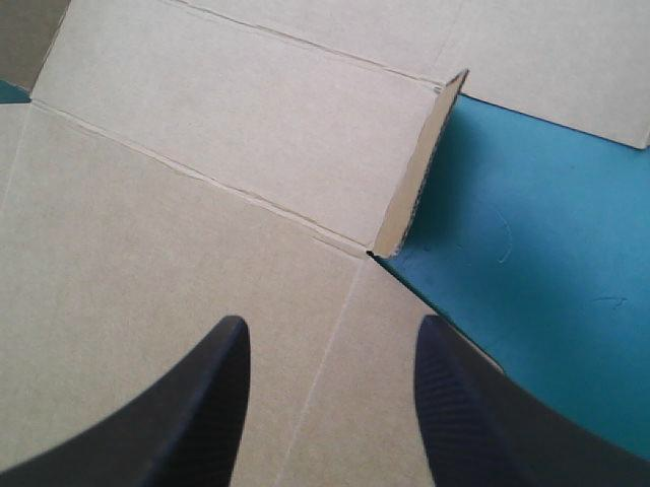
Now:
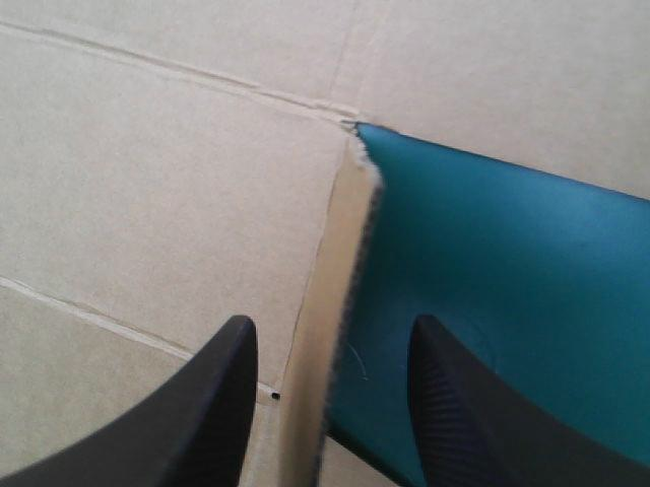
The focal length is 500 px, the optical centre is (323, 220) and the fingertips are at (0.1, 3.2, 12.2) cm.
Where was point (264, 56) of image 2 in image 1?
[393, 48]
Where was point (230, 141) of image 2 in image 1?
[363, 97]
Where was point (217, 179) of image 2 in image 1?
[352, 119]
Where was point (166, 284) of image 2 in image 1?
[307, 182]
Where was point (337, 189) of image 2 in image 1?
[428, 122]
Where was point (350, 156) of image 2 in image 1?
[439, 99]
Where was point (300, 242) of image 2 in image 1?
[397, 159]
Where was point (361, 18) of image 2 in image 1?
[455, 29]
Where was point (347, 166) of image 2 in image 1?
[436, 106]
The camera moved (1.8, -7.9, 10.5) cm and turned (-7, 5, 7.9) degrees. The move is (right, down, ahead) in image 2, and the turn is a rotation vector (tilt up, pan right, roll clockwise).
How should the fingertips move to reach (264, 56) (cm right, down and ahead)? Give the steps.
In image 1: (393, 48)
Lens distortion: small
Without the rotation = (393, 48) rotated by (7, -5, -7.9) degrees = (322, -28)
Shift in y = -28 - 56 = -84 px
Pixels from centre = -28 - 220 = -248 px
Depth = (focal length * move down - pixels from centre * move ahead) / shift = (500 * (-7.9) - (-248) * 10.5) / (-84) = (-3950 - (-2604)) / (-84) = -1346 / (-84) = 16.0 cm
Right of the camera = (x - centre x) * depth / focal length = (264 - 323) * 16.0 / 500 = -1.9 cm
Down from the camera = (y - centre y) * depth / focal length = (56 - 220) * 16.0 / 500 = -5.2 cm
From the fingertips = (right, down, depth) - fingertips = (-1.9, -5.2, 16.0) - (0.1, 3.2, 12.2) = (-2.0, -8.4, 3.8) cm
If I closed now, would that point be between the fingertips? no
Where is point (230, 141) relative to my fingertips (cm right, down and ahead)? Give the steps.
In image 1: (363, 97)
Lens distortion: small
Without the rotation = (363, 97) rotated by (7, -5, -7.9) degrees = (298, 29)
Shift in y = 29 - 141 = -112 px
Pixels from centre = 29 - 220 = -191 px
Depth = (focal length * move down - pixels from centre * move ahead) / shift = (500 * (-7.9) - (-191) * 10.5) / (-112) = (-3950 - (-2005.5)) / (-112) = -1944.5 / (-112) = 17.4 cm
Right of the camera = (x - centre x) * depth / focal length = (230 - 323) * 17.4 / 500 = -3.2 cm
Down from the camera = (y - centre y) * depth / focal length = (141 - 220) * 17.4 / 500 = -2.7 cm
From the fingertips = (right, down, depth) - fingertips = (-3.2, -2.7, 17.4) - (0.1, 3.2, 12.2) = (-3.3, -5.9, 5.2) cm
If I closed now, would that point be between the fingertips? no
